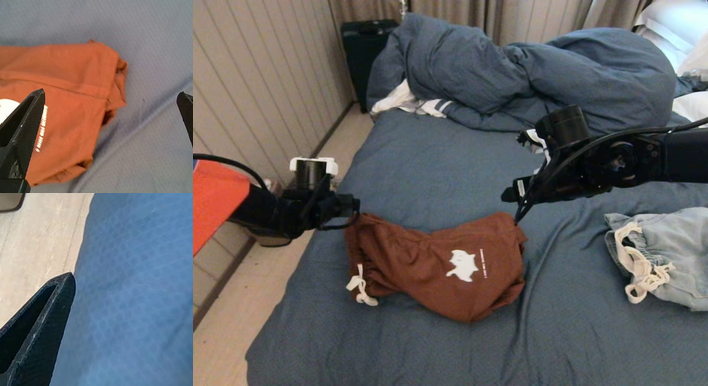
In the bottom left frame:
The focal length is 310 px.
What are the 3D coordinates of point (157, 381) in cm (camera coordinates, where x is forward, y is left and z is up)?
(20.8, -4.2, -6.4)

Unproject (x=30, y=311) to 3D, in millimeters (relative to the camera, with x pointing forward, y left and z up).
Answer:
(101, 19, -7)

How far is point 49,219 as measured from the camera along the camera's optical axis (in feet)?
3.334

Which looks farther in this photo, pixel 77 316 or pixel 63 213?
pixel 63 213

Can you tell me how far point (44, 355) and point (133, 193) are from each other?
177mm

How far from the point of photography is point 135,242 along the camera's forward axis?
9.13 inches

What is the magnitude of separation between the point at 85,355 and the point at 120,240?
0.091 meters

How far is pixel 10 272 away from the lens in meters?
1.017

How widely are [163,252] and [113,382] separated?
3.94 inches

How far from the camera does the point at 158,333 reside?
0.214 metres

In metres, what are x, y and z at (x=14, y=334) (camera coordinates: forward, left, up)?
(0.094, 0.023, -0.013)

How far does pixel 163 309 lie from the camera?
0.215 metres

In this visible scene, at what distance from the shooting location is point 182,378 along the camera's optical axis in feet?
0.667

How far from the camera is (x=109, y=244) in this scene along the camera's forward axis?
0.792 ft

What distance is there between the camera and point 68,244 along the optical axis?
0.980m

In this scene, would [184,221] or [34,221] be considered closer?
[184,221]

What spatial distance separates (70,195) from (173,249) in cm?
84.8

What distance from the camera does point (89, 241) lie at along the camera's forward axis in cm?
25.7

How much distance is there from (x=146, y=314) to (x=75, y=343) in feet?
0.194

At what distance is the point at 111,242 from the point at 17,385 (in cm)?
17.5

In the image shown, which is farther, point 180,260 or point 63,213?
point 63,213
